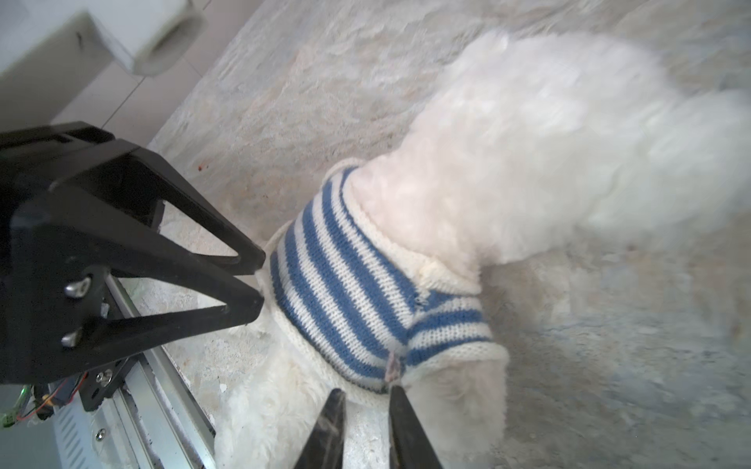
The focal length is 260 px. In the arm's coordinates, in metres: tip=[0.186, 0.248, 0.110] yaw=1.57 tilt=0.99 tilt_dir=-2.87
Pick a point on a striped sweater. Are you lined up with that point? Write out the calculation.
Striped sweater: pixel (350, 301)
Going straight down, the gripper lands at: (414, 400)
Error right in the picture: about -0.010 m
Error up in the picture: about 0.040 m
Picture right, in the arm's axes = (cos(yaw), sin(yaw)) = (cos(1.57), sin(1.57)) = (0.001, 1.000)
Picture up, in the arm's axes = (-sin(yaw), cos(yaw)) = (-1.000, 0.001)
Move = error right * picture right + error up * picture up = -0.010 * (0.001, 1.000) + 0.040 * (-1.000, 0.001) = (-0.040, -0.010) m
Target = tip + move = (0.186, 0.248) + (-0.040, -0.010) = (0.146, 0.238) m
Distance to move = sqrt((-0.040)^2 + (-0.010)^2) = 0.041 m
Lined up (within 0.02 m)? 0.041 >= 0.02, so no
